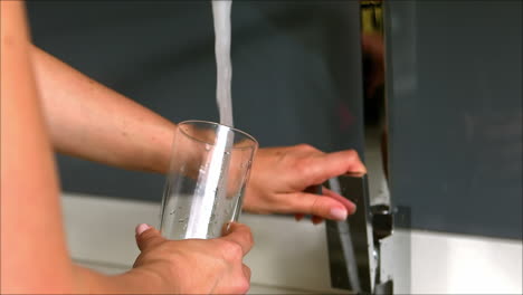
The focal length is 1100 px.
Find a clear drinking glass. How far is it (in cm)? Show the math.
Pixel: (205, 179)
Edge pixels: (184, 238), (224, 125)
Span in pixels = sqrt((224 - 184)^2 + (238 - 125)^2) = 120 px
Physical span ≈ 10.1 cm
Depth = focal length * physical span / span in pixels = 1100 * 10.1 / 120 = 92.6 cm
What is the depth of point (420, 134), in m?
1.197
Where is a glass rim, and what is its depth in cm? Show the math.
Pixel: (219, 125)
Edge pixels: (178, 123), (257, 142)
Span in pixels = sqrt((257 - 178)^2 + (142 - 123)^2) = 81 px
Physical span ≈ 7.0 cm
Depth = focal length * physical span / span in pixels = 1100 * 7.0 / 81 = 95.1 cm
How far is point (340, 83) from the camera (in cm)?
122.1
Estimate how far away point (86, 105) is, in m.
1.052
